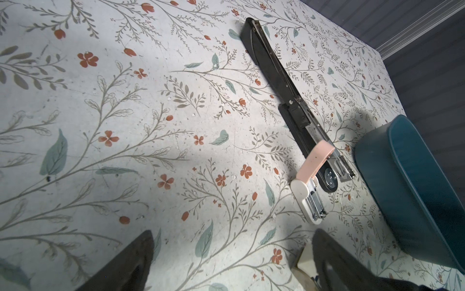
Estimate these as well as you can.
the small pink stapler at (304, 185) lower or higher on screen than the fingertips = higher
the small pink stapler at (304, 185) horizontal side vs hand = right
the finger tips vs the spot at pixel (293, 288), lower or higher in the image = higher
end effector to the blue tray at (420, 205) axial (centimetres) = 11.9
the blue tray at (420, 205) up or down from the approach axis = down
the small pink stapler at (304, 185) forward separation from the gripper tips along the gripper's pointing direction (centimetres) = 10.1
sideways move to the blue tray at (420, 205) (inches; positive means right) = +11.4
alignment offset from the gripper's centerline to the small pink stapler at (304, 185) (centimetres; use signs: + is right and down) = (+9.3, +4.7)
